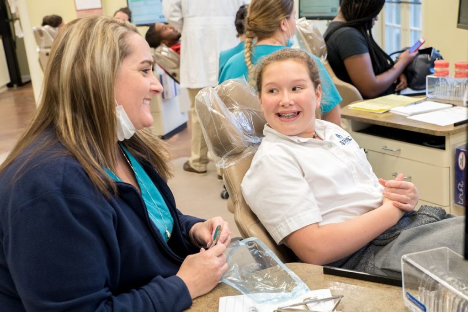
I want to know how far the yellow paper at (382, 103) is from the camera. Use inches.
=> 128.8 inches.
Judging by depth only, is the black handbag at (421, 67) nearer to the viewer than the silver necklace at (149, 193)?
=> No.
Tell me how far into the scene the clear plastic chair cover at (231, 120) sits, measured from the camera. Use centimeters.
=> 240.1 centimeters.
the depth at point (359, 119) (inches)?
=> 123.7 inches.
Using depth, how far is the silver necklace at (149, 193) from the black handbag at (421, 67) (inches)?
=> 73.4 inches.
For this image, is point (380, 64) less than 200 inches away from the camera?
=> Yes.
